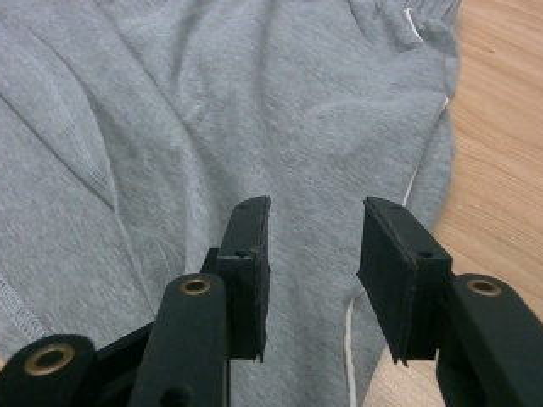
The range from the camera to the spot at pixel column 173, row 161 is 207mm.
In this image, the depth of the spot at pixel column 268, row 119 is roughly 202mm.
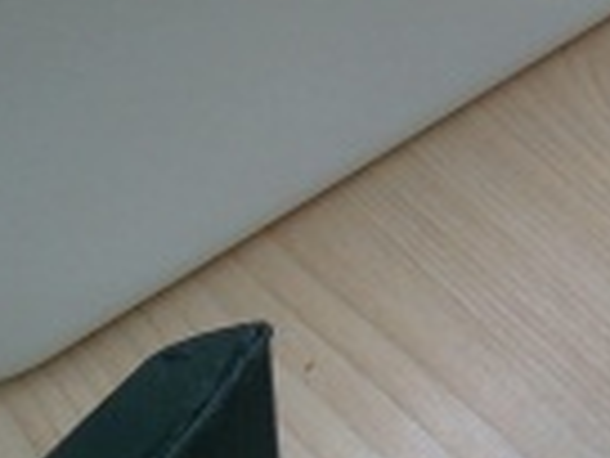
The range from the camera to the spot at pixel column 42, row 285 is 233mm.
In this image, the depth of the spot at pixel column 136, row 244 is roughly 240mm.
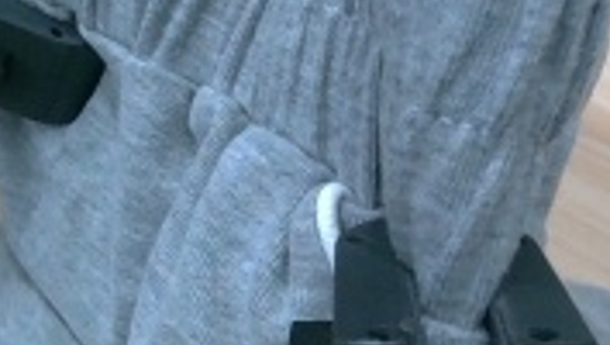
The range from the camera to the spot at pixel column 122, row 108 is 156mm.
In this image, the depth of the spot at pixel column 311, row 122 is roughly 121mm.
